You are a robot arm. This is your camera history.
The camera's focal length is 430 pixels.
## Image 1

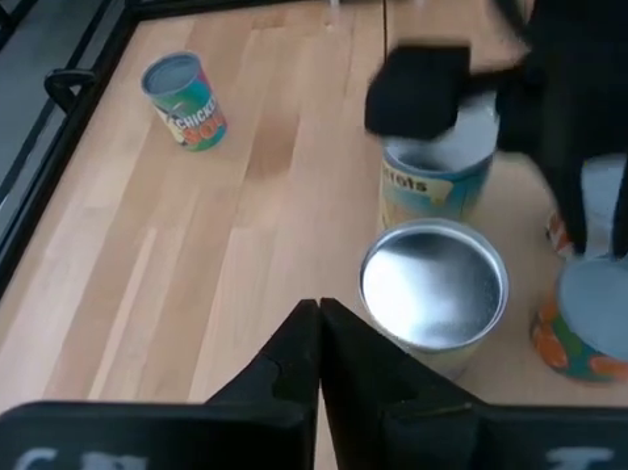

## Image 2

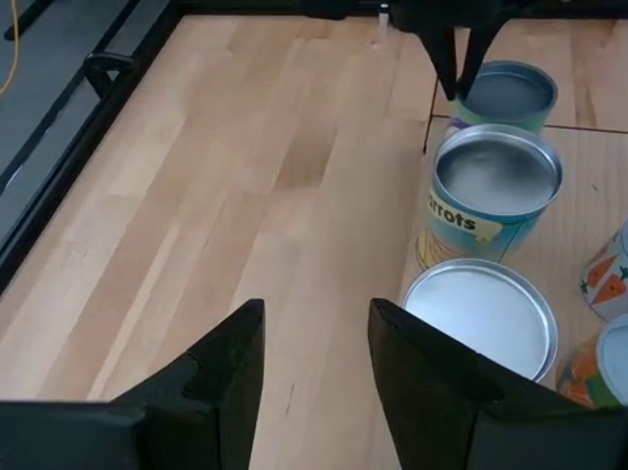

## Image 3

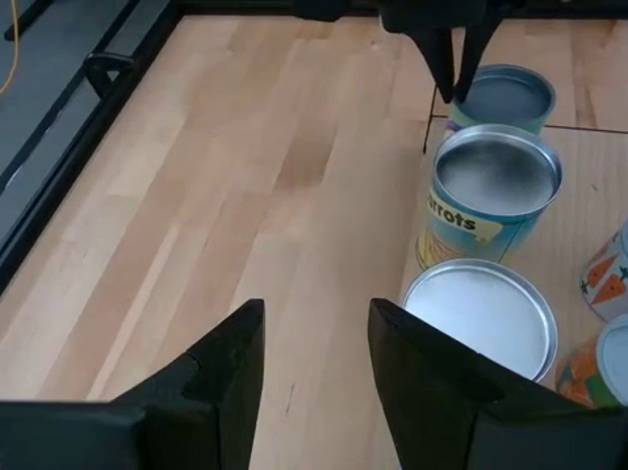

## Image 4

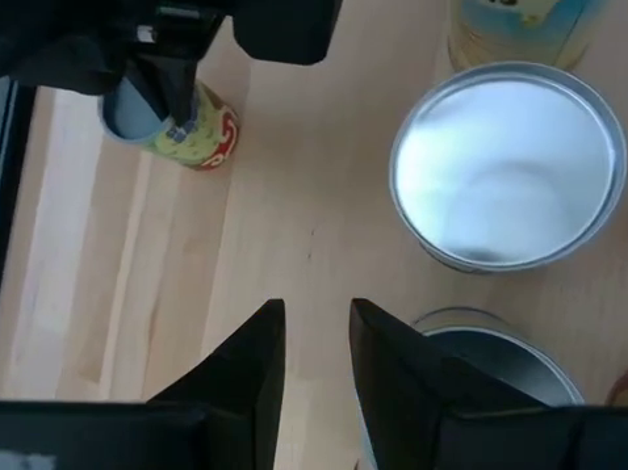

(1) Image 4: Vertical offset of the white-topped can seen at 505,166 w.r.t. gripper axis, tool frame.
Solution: 1.2 inches up
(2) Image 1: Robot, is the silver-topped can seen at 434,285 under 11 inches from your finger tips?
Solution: yes
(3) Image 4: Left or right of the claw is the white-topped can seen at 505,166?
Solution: right
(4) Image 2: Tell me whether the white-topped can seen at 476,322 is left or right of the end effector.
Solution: right
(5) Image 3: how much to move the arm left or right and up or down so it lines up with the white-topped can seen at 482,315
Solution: 3.5 inches to the right, then 1.9 inches down
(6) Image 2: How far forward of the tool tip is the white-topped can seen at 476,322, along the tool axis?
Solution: 3.1 inches
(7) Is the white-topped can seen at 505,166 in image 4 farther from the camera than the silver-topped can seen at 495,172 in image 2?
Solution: no
